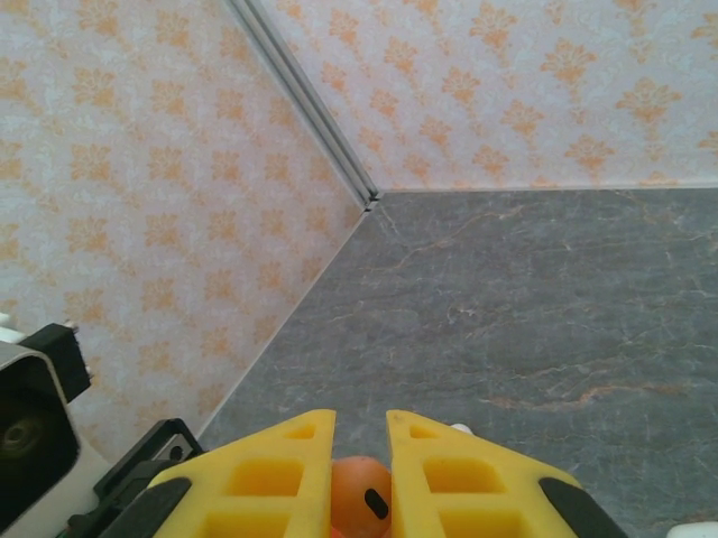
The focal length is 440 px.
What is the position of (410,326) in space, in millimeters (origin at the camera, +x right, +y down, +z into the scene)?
(59, 78, 560)

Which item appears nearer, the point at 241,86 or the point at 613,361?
the point at 613,361

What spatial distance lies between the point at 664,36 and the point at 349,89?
0.435 metres

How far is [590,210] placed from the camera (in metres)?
0.538

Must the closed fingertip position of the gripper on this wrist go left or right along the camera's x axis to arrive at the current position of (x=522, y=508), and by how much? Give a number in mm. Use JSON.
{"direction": "right", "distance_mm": 20}

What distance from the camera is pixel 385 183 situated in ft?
2.802

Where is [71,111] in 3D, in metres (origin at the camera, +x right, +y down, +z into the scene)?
(-0.369, -0.194, 0.548)

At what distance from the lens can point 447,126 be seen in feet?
2.156

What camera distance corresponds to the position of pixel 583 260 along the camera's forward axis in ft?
1.612

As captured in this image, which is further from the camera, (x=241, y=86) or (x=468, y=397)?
(x=241, y=86)

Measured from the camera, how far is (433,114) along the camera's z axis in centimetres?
65.5

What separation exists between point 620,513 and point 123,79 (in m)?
0.723

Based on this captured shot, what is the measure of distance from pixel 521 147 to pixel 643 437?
0.400 meters

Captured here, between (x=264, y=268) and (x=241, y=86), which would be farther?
(x=264, y=268)

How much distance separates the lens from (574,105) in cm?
52.0

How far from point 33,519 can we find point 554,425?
38.0cm

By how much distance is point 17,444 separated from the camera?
10.3 centimetres

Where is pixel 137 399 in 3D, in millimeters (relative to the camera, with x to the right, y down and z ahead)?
(-332, 198, 640)

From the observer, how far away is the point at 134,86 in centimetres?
59.4

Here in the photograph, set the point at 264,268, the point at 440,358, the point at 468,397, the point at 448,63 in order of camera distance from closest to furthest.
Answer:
the point at 468,397 → the point at 440,358 → the point at 448,63 → the point at 264,268

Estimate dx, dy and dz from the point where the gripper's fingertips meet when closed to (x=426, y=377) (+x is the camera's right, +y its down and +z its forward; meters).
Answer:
(0.071, 0.091, 0.400)

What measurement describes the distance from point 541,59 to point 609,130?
11.8 centimetres

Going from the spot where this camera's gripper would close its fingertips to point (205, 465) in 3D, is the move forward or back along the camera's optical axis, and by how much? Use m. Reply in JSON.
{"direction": "back", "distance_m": 0.027}

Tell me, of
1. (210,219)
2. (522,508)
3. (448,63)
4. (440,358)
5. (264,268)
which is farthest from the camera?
(264,268)

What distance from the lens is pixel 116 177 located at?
1.939 feet

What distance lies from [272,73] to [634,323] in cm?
64.0

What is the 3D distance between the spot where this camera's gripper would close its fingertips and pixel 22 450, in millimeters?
82
